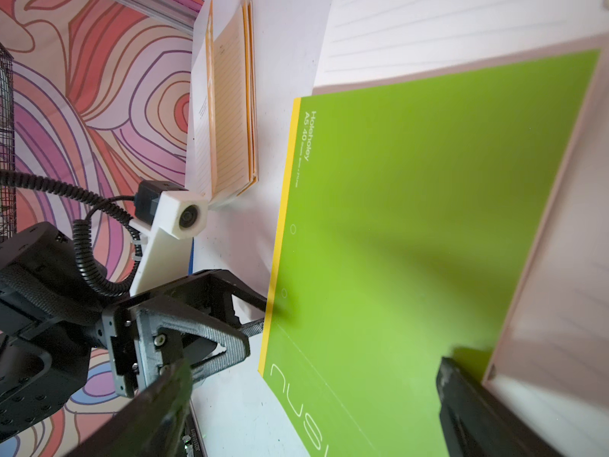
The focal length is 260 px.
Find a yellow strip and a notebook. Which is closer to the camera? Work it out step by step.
Yellow strip: at (297, 102), depth ~ 19.3 cm
Notebook: at (223, 107), depth ~ 32.1 cm
Compare the depths: 19.3 < 32.1
Answer: yellow strip
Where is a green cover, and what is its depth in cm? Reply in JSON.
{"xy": [424, 164], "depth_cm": 11.2}
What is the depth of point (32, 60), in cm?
47.4
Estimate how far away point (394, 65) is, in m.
0.131
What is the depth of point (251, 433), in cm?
26.4
